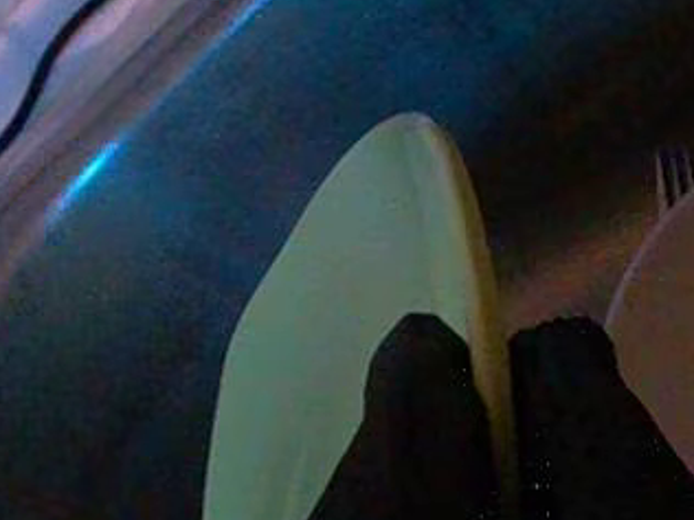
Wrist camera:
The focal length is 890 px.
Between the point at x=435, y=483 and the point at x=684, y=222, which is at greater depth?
The point at x=684, y=222
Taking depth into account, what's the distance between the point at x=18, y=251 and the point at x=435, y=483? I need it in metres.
0.328 m
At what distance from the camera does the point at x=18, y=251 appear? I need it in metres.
0.366 m
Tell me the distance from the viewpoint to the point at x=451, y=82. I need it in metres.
0.321 m
